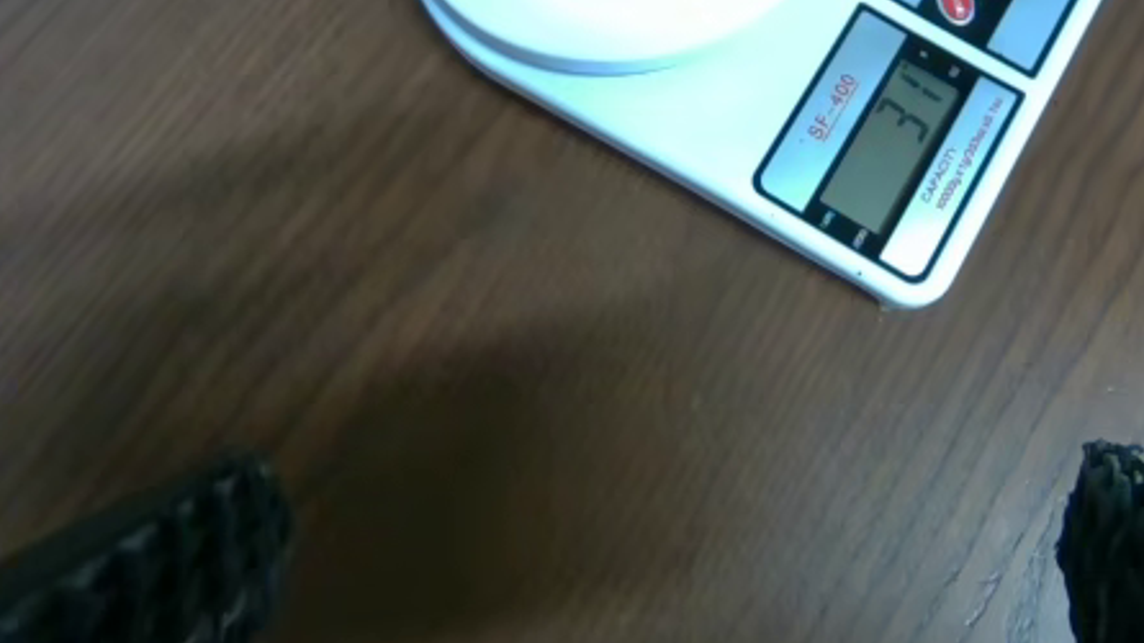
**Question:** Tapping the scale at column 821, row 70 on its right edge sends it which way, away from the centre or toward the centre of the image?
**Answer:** Toward the centre.

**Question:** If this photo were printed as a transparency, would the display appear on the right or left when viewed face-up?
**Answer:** Right.

